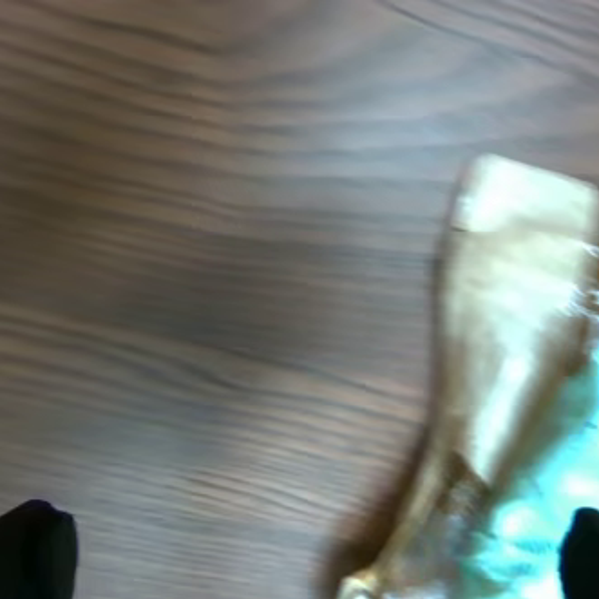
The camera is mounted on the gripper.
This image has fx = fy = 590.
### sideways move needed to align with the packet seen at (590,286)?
9.9 centimetres to the right.

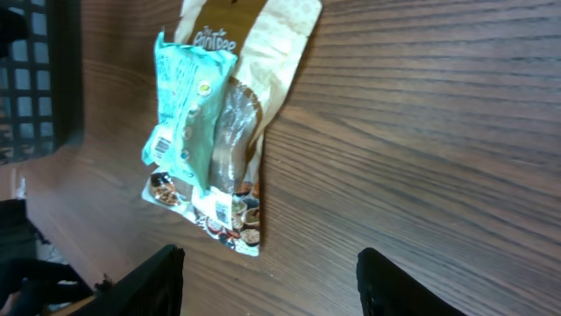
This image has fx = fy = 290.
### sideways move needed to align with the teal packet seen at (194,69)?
6.4 centimetres to the left.

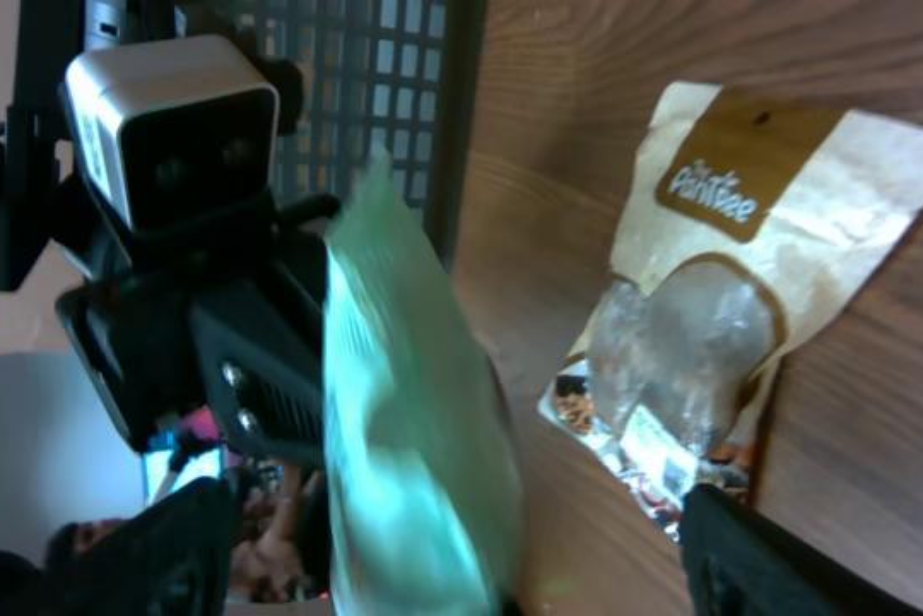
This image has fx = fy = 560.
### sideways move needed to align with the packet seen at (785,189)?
13.1 centimetres to the right.

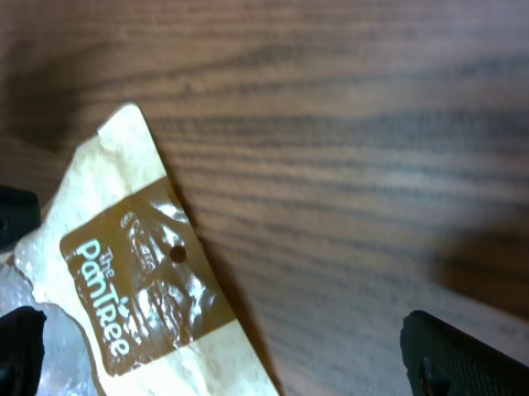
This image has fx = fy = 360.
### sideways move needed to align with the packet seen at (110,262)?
5.5 centimetres to the left.

